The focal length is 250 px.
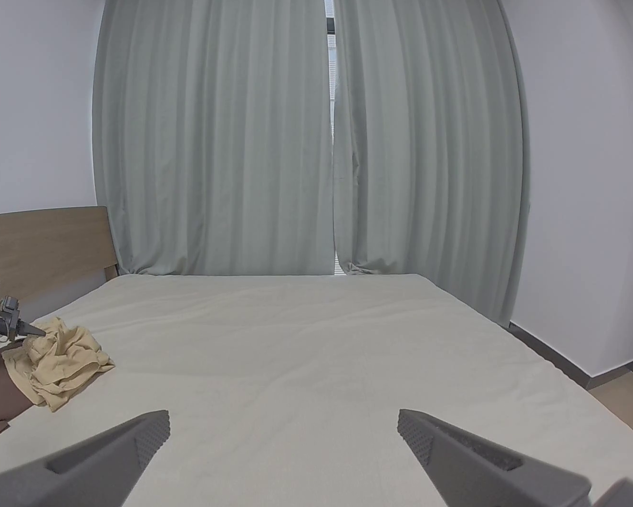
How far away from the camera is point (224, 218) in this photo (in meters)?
1.399

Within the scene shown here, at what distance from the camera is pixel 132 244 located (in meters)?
1.327

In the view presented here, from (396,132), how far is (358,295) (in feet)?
3.087

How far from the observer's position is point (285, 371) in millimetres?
537

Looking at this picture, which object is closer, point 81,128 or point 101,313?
point 101,313

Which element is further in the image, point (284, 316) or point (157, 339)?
point (284, 316)

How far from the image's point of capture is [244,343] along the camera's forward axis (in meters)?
0.655

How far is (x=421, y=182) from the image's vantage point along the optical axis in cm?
144.9

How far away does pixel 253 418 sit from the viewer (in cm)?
38.3

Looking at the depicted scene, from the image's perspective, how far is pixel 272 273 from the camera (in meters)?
1.488

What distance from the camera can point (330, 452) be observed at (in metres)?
0.321

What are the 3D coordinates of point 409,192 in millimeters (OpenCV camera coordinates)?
(554, -367, 1439)

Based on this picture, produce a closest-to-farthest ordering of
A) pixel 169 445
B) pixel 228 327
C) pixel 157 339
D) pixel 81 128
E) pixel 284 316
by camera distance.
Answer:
pixel 169 445 → pixel 157 339 → pixel 228 327 → pixel 284 316 → pixel 81 128

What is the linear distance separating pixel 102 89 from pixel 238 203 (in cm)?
123.1

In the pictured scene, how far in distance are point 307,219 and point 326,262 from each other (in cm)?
27.6

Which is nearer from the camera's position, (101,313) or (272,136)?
(101,313)

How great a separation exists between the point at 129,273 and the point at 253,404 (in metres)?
1.448

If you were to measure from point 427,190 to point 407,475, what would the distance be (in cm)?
146.4

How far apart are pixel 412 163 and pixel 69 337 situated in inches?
68.51

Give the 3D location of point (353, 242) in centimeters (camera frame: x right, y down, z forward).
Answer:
(22.3, -6.9, 149.5)

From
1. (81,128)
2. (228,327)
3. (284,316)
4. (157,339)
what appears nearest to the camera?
(157,339)

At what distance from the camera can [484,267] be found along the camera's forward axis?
151.8cm

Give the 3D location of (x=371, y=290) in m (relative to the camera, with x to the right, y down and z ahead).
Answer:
(0.273, 0.174, 1.201)
